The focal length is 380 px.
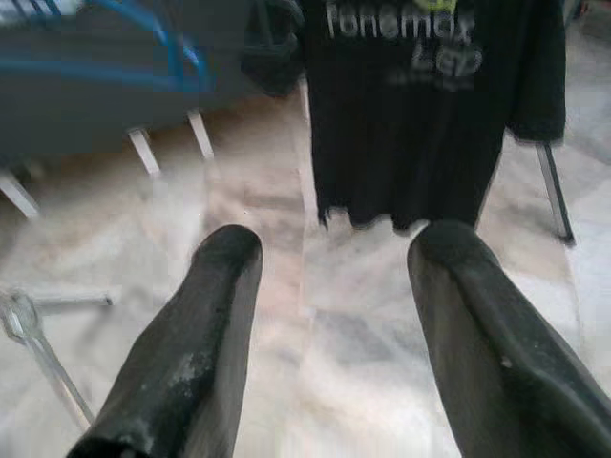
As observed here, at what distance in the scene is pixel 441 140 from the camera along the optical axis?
24.04 inches

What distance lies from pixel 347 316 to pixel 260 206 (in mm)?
468

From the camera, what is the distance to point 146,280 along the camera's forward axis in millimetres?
1031

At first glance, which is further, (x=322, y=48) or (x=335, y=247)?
(x=335, y=247)

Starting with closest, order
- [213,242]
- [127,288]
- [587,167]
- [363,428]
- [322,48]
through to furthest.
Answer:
[213,242] < [322,48] < [363,428] < [127,288] < [587,167]

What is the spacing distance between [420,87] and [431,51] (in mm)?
54

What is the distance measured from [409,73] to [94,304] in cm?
86.6

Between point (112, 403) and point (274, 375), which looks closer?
point (112, 403)

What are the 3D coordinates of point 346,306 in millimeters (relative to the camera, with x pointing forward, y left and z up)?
(907, -83, -172)

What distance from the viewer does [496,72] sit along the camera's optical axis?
50.3cm

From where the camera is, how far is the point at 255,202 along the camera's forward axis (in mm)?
1197

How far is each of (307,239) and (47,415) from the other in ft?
2.34

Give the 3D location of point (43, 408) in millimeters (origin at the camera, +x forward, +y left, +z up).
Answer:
(816, 573, -374)

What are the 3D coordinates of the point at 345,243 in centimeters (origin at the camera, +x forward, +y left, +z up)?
(103.7, -9.3, -2.8)

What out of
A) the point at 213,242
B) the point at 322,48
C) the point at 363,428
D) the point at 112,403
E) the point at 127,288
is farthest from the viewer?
the point at 127,288

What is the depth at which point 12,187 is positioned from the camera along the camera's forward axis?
1147 mm

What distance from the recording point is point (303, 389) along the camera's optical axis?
0.79 m

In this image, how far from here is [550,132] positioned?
51.0 cm

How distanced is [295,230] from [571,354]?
1.02 meters

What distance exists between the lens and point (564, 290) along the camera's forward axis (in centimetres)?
88.0

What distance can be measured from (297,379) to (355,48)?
0.63 meters

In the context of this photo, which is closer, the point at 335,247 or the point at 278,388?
the point at 278,388

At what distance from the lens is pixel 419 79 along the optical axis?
0.55m
